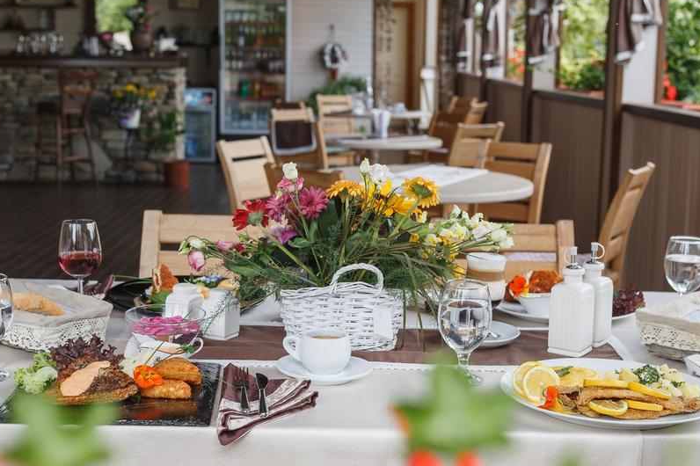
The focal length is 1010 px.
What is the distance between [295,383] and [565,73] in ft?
22.2

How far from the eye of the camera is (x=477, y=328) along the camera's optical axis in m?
1.76

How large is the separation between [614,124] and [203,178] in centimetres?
605

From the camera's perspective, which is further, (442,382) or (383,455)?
(383,455)

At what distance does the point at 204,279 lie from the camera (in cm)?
219

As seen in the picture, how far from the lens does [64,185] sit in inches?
402

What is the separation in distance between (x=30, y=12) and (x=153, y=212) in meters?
11.5

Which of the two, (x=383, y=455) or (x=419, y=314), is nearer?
(x=383, y=455)

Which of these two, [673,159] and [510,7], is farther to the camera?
[510,7]

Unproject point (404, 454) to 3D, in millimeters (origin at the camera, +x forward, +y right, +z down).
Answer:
(439, 23, 96)

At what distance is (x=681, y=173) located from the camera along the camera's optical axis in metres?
4.94

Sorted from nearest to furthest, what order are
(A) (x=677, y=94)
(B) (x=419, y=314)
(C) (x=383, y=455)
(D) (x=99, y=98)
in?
(C) (x=383, y=455)
(B) (x=419, y=314)
(A) (x=677, y=94)
(D) (x=99, y=98)

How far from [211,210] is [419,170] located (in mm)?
4146

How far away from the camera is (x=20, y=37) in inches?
516

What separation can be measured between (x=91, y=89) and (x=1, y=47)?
13.9 feet

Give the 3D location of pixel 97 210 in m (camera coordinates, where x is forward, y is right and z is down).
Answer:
(8.58, -2.17, -0.19)

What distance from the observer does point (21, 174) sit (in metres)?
10.4

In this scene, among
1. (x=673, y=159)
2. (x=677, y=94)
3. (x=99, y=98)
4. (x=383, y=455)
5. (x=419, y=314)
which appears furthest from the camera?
(x=99, y=98)

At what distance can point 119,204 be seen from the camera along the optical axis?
29.4 feet

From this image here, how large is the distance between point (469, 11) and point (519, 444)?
12.2 m

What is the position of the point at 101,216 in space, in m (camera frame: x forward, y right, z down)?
(8.25, -2.05, -0.13)

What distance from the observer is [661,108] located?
525 cm

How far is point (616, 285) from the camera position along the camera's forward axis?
4.09 m
